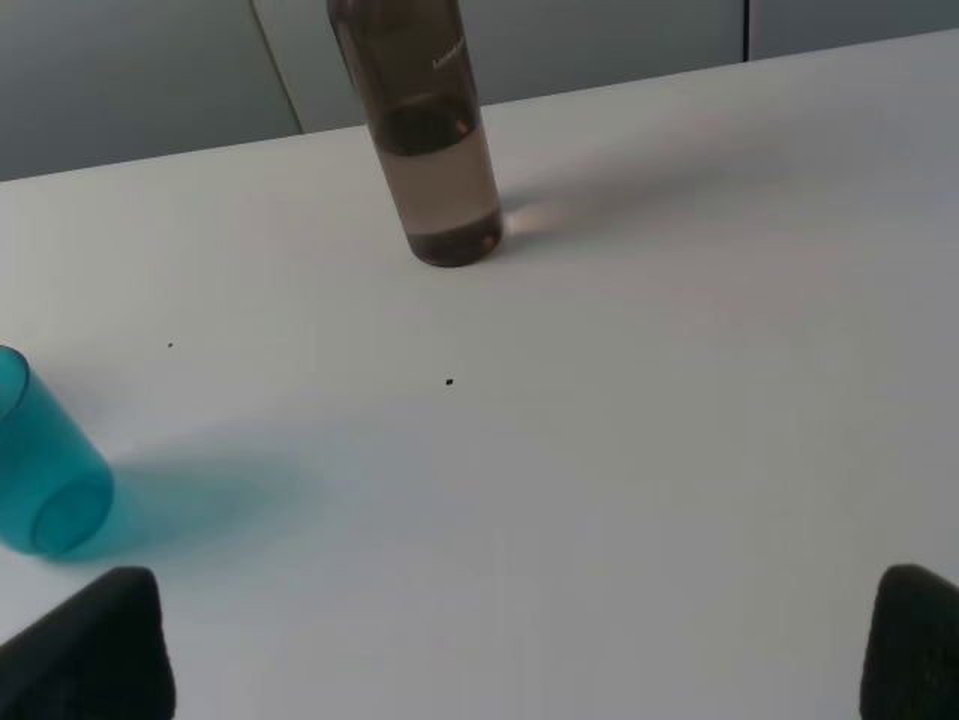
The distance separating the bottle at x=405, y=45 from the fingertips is 15.7 in.
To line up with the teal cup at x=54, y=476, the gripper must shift left.
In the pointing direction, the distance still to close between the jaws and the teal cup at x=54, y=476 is 11.6 in.
